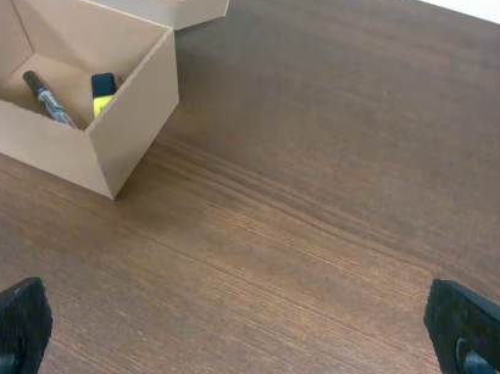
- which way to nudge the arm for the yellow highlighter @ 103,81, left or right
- It's left for the yellow highlighter @ 103,81.
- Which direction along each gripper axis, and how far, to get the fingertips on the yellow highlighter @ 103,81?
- Move 15.2cm to the left, 3.4cm down and 34.6cm forward.
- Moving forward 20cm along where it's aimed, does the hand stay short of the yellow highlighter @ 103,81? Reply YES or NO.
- YES.
